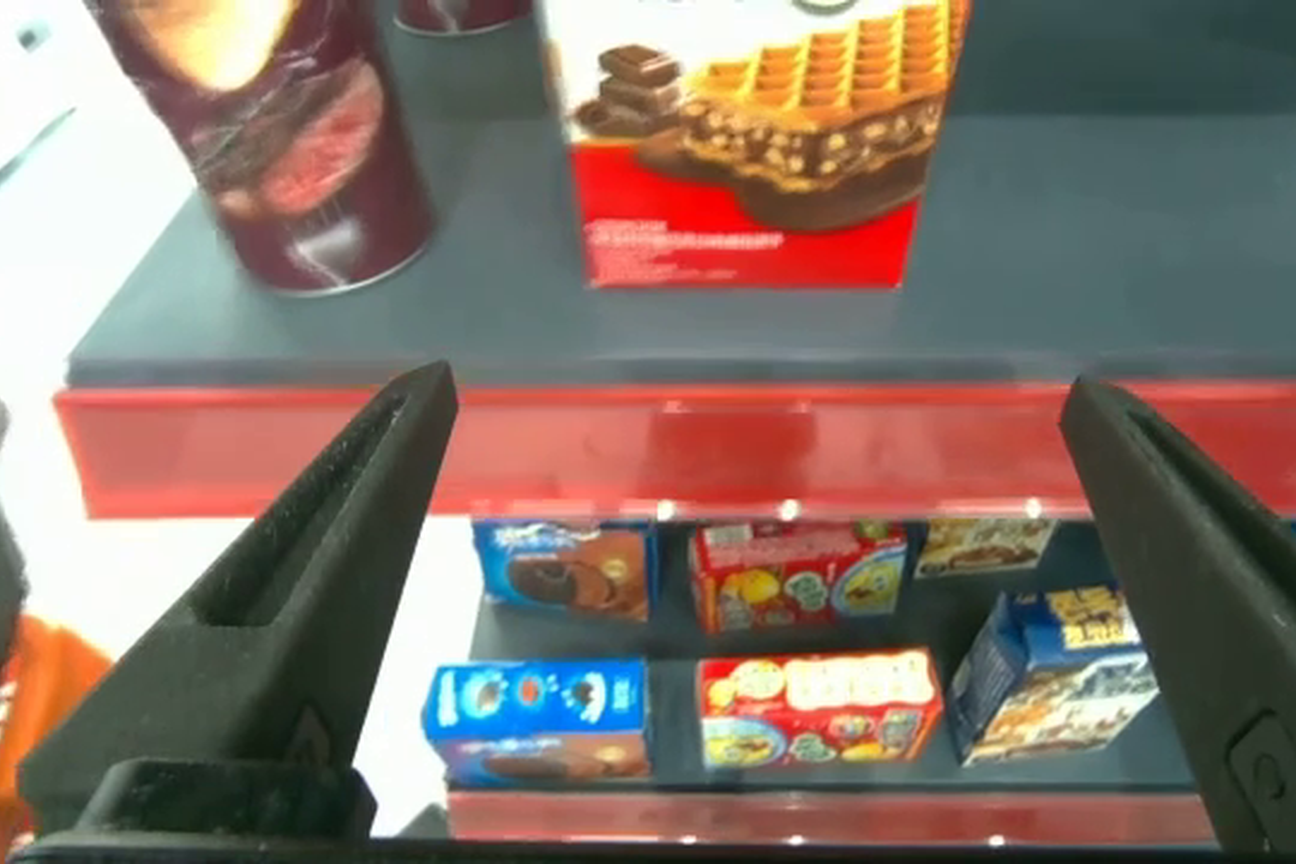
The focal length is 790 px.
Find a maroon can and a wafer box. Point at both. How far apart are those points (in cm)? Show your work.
Maroon can: at (289, 145), depth ~ 21.4 cm
Wafer box: at (759, 145), depth ~ 20.7 cm
Gap in the image plane ~ 12.9 cm
Depth gap = 21.4 - 20.7 = 0.7 cm
Total distance = sqrt(gap in the image plane**2 + depth gap**2) = sqrt(12.9**2 + 0.7**2) = 12.9 cm
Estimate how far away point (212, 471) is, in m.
0.230
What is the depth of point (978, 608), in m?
0.589
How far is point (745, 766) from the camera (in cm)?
51.6
